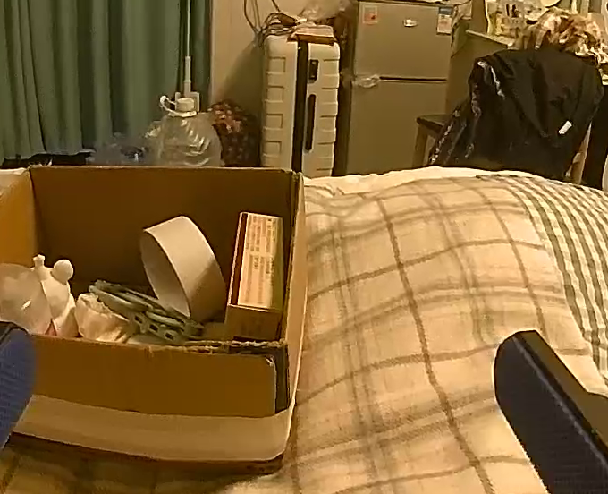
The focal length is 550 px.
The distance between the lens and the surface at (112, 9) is 2.1 m.
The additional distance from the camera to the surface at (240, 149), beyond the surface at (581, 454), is 2.1 m.
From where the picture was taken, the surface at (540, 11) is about 2.2 m away.
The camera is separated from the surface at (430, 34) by 2.0 m.
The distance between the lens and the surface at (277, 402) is 0.3 m.
